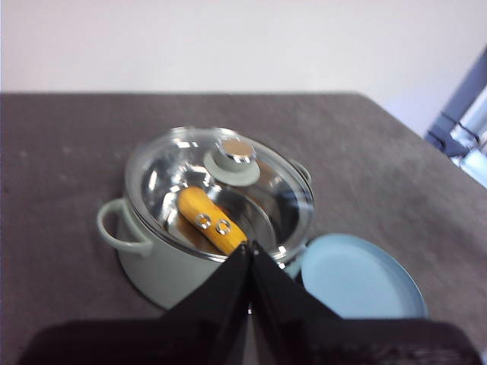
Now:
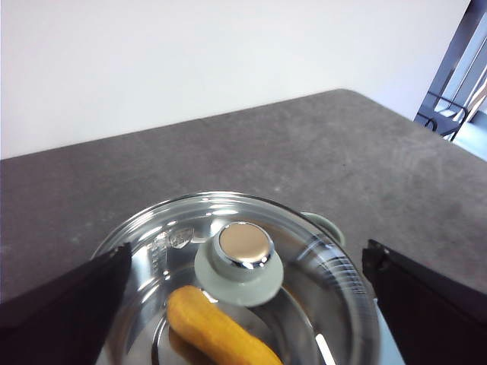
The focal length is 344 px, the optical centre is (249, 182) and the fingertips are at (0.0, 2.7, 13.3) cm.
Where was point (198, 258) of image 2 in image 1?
[207, 157]
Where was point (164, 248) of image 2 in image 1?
[185, 164]
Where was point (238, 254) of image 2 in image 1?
[232, 152]
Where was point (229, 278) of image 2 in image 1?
[223, 168]
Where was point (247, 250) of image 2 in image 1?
[238, 152]
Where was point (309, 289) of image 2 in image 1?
[274, 207]
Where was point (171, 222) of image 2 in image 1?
[193, 142]
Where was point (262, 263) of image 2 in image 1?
[246, 162]
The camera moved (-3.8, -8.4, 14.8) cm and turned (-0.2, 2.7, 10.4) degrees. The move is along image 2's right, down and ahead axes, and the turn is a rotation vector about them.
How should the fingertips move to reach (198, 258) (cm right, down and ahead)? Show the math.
Match in image 1: (207, 157)
Lens distortion: small
Corrected for the turn = (207, 157) rotated by (0.2, -2.7, -10.4) degrees = (187, 165)
Parallax in y = 165 - 258 = -93 px
Pixels from centre = 165 - 182 = -17 px
Depth = (focal length · move down - pixels from centre · move ahead) / parallax = (344 · (-8.4) - (-17) · 14.8) / (-93) = (-2889.6 - (-251.6)) / (-93) = -2638 / (-93) = 28.4 cm
Right of the camera = (x - centre x) · depth / focal length = (198 - 249) · 28.4 / 344 = -4.2 cm
Down from the camera = (y - centre y) · depth / focal length = (258 - 182) · 28.4 / 344 = 6.3 cm
From the fingertips = (right, down, depth) - fingertips = (-4.2, 6.3, 28.4) - (0.0, 2.7, 13.3) = (-4.2, 3.6, 15.1) cm
Between the fingers? no
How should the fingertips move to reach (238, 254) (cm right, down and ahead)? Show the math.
Match in image 1: (232, 152)
Lens distortion: small
Corrected for the turn = (232, 152) rotated by (0.2, -2.7, -10.4) degrees = (211, 156)
Parallax in y = 156 - 254 = -98 px
Pixels from centre = 156 - 182 = -26 px
Depth = (focal length · move down - pixels from centre · move ahead) / parallax = (344 · (-8.4) - (-26) · 14.8) / (-98) = (-2889.6 - (-384.8)) / (-98) = -2504.8 / (-98) = 25.6 cm
Right of the camera = (x - centre x) · depth / focal length = (238 - 249) · 25.6 / 344 = -0.8 cm
Down from the camera = (y - centre y) · depth / focal length = (254 - 182) · 25.6 / 344 = 5.4 cm
From the fingertips = (right, down, depth) - fingertips = (-0.8, 5.4, 25.6) - (0.0, 2.7, 13.3) = (-0.8, 2.7, 12.3) cm
Between the fingers? no
